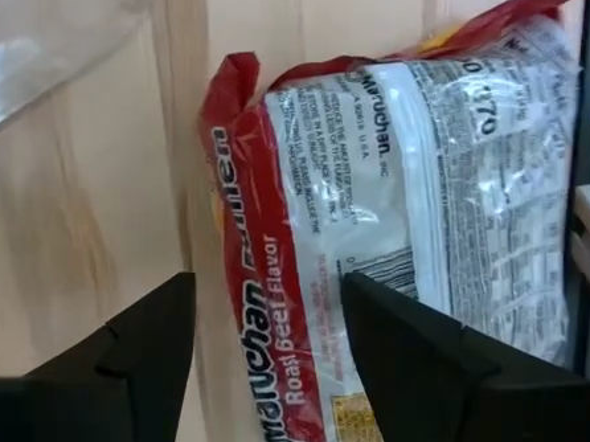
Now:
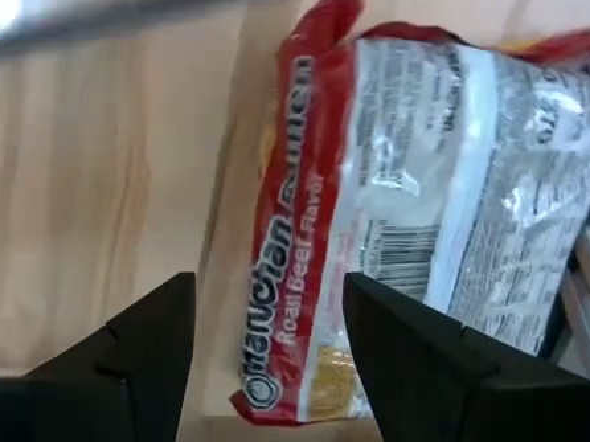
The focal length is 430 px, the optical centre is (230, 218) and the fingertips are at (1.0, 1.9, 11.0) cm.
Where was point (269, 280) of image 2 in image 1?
[258, 346]
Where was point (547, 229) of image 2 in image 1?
[526, 213]
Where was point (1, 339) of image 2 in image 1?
out of view
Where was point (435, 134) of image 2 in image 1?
[374, 159]
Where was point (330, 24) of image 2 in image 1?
[233, 89]
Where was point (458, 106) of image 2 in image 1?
[387, 126]
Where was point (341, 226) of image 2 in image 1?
[310, 277]
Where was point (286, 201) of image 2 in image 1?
[250, 265]
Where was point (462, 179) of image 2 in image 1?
[417, 194]
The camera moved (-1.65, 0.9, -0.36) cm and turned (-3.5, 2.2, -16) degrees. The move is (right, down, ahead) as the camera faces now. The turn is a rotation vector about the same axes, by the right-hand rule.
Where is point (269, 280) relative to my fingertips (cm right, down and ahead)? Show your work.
In image 1: (258, 346)
Lens distortion: small
Corrected for the turn = (258, 346) rotated by (3.5, -2.2, 16) degrees = (209, 319)
Shift in x = 209 - 269 = -60 px
Pixels from centre = 209 - 230 = -21 px
Depth = (focal length * move right - pixels from centre * move ahead) / shift = (430 * (-1.65) - (-21) * (-0.36)) / (-60) = (-709.5 - 7.56) / (-60) = -717.06 / (-60) = 12.0 cm
Right of the camera = (x - centre x) * depth / focal length = (269 - 230) * 12.0 / 430 = 1.1 cm
Down from the camera = (y - centre y) * depth / focal length = (280 - 218) * 12.0 / 430 = 1.7 cm
From the fingertips = (right, down, depth) - fingertips = (1.1, 1.7, 12.0) - (1.0, 1.9, 11.0) = (0.1, -0.2, 1.0) cm
Between the fingers? maybe
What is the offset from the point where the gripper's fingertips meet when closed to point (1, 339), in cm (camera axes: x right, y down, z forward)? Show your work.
In image 1: out of view, so can't triangulate
Estimated depth ≈ 14.0 cm
Right of the camera = (x - centre x) * depth / focal length = (1 - 230) * 14.0 / 430 = -7.5 cm
Down from the camera = (y - centre y) * depth / focal length = (339 - 218) * 14.0 / 430 = 3.9 cm
From the fingertips = (right, down, depth) - fingertips = (-7.5, 3.9, 14.0) - (1.0, 1.9, 11.0) = (-8.5, 2.0, 3.0) cm
Between the fingers? no
